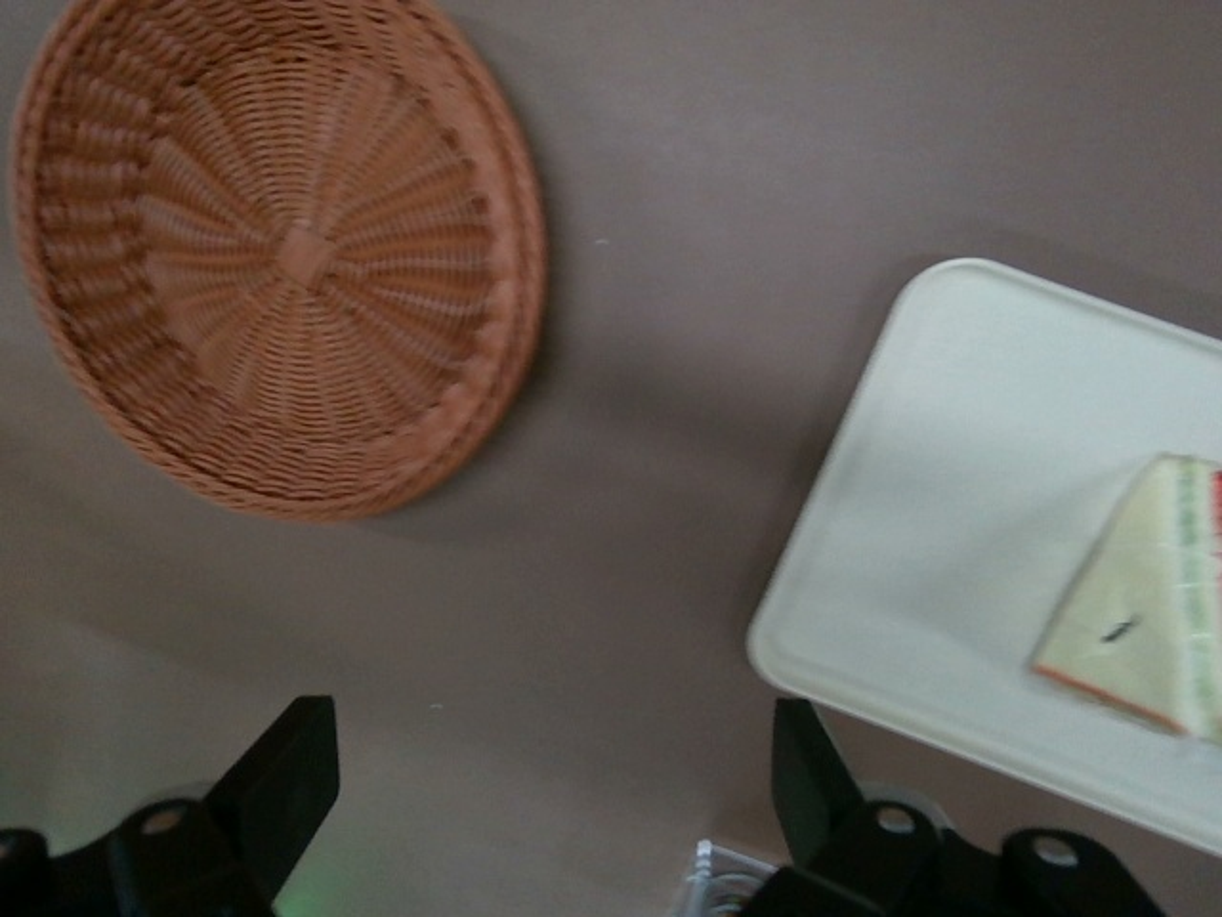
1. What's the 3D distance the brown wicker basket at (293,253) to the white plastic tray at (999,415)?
approx 40.0 cm
